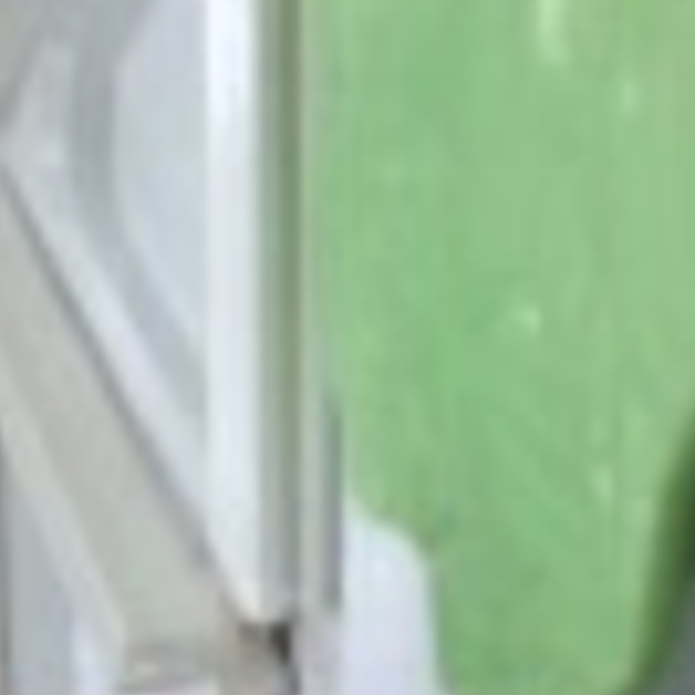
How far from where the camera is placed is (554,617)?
0.296 ft

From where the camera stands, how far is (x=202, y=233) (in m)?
0.17

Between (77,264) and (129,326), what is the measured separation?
1.3 centimetres

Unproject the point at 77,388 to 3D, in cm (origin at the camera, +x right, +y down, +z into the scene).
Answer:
(-2.8, 0.4, 16.5)

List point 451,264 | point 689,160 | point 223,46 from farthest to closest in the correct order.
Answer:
1. point 223,46
2. point 451,264
3. point 689,160

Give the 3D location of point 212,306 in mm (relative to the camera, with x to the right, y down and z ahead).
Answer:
(-12, -4, 142)

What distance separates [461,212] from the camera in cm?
10.2

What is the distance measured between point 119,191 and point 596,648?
0.11m

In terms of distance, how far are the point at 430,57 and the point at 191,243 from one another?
65 millimetres

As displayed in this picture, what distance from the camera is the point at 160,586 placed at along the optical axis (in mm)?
144

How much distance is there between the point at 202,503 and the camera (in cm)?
15.1

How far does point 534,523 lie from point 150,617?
0.189ft

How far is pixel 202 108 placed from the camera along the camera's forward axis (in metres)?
0.16

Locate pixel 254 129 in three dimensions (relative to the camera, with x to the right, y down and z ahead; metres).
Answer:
(-0.008, -0.018, 0.134)

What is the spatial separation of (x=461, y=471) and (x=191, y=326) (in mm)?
68

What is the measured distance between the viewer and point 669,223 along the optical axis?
76mm

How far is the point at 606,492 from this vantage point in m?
0.08

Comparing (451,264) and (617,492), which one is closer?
(617,492)

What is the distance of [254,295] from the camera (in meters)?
0.14

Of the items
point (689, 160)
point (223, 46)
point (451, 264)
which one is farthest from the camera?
point (223, 46)

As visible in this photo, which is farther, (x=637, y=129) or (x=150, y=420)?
(x=150, y=420)

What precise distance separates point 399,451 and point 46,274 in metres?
0.08

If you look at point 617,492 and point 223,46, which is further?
point 223,46
